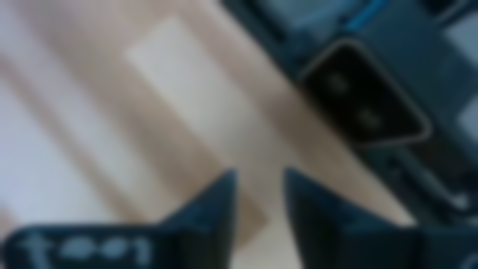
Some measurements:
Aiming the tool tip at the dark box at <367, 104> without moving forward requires 4 centimetres right and 4 centimetres up.
